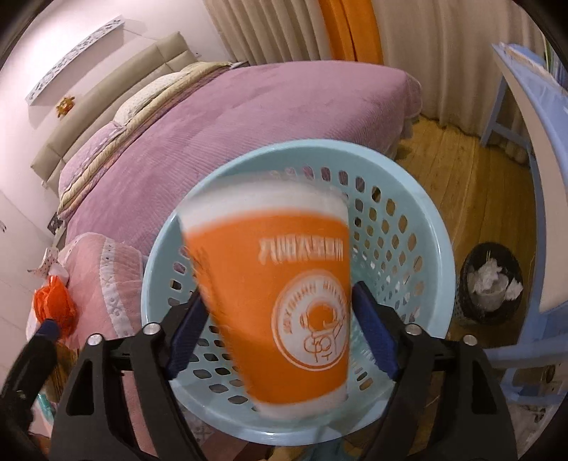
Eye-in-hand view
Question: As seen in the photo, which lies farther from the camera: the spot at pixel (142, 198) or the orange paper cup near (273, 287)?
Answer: the spot at pixel (142, 198)

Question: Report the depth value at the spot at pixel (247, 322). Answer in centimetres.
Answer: 8.2 centimetres

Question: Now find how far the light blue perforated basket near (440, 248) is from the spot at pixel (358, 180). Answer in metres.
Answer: 0.106 metres

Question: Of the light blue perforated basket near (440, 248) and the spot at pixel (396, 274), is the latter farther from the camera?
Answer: yes

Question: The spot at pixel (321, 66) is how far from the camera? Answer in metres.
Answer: 0.793 metres

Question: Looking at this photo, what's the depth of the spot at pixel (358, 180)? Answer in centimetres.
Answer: 19.7 centimetres

